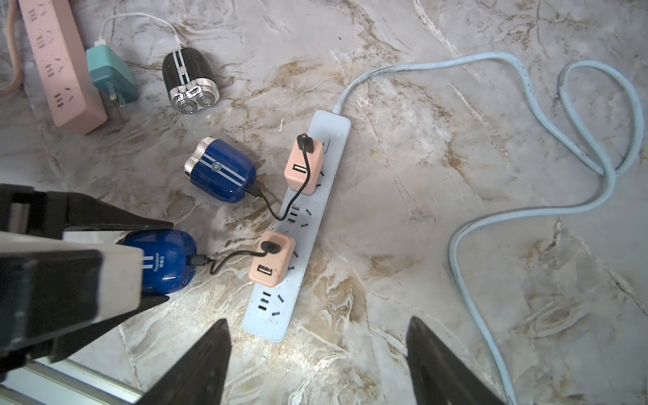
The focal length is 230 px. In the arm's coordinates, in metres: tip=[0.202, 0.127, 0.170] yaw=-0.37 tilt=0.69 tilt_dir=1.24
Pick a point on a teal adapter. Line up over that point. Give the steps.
Teal adapter: at (112, 78)
Where the gripper would land: (325, 285)
Error right in the image: about -0.245 m
Error up in the image: about 0.214 m
Image right, in the arm's axes = (cos(yaw), sin(yaw)) = (cos(-0.37), sin(-0.37)) = (0.932, -0.362)
Image up, in the arm's axes = (-sin(yaw), cos(yaw)) = (0.362, 0.932)
Move = error right * image right + error up * image up = -0.245 * (0.932, -0.362) + 0.214 * (0.362, 0.932) = (-0.151, 0.288) m
New position = tip + move = (0.202, 0.127) + (-0.151, 0.288) = (0.051, 0.415) m
Distance to move = sqrt((-0.151)^2 + 0.288^2) = 0.325 m
Lined up to begin with (within 0.02 m)? 0.325 >= 0.02, so no
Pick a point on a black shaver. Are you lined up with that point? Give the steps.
Black shaver: at (189, 82)
Where the gripper would land: (325, 285)
Error right in the image: about -0.155 m
Error up in the image: about 0.209 m
Image right, in the arm's axes = (cos(yaw), sin(yaw)) = (cos(-0.37), sin(-0.37)) = (0.932, -0.362)
Image up, in the arm's axes = (-sin(yaw), cos(yaw)) = (0.362, 0.932)
Move = error right * image right + error up * image up = -0.155 * (0.932, -0.362) + 0.209 * (0.362, 0.932) = (-0.069, 0.251) m
New position = tip + move = (0.202, 0.127) + (-0.069, 0.251) = (0.133, 0.378) m
Distance to move = sqrt((-0.069)^2 + 0.251^2) = 0.260 m
Lined up (within 0.02 m)? 0.260 >= 0.02, so no
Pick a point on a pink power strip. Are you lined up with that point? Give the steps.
Pink power strip: at (59, 63)
Where the gripper would land: (325, 285)
Error right in the image: about -0.320 m
Error up in the image: about 0.238 m
Image right, in the arm's axes = (cos(yaw), sin(yaw)) = (cos(-0.37), sin(-0.37)) = (0.932, -0.362)
Image up, in the arm's axes = (-sin(yaw), cos(yaw)) = (0.362, 0.932)
Move = error right * image right + error up * image up = -0.320 * (0.932, -0.362) + 0.238 * (0.362, 0.932) = (-0.212, 0.338) m
New position = tip + move = (0.202, 0.127) + (-0.212, 0.338) = (-0.010, 0.465) m
Distance to move = sqrt((-0.212)^2 + 0.338^2) = 0.399 m
Lined up (within 0.02 m)? 0.399 >= 0.02, so no
